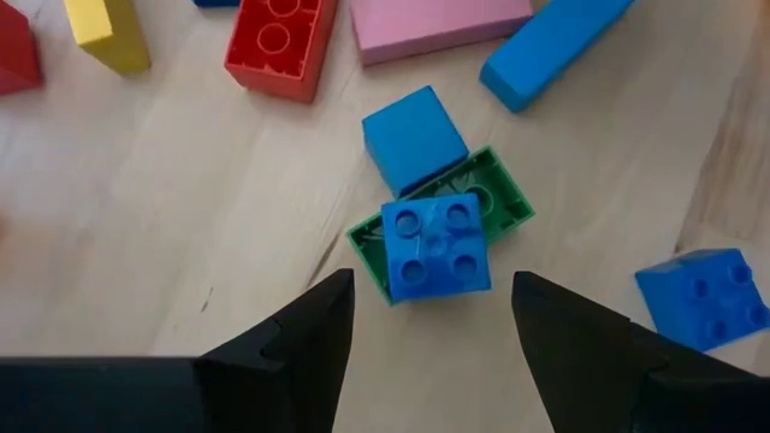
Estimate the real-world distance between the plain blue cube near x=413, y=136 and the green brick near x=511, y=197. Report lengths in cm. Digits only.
4
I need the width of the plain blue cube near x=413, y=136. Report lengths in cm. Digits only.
3
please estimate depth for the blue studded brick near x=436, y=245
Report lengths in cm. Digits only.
12
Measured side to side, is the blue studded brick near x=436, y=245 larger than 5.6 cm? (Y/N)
N
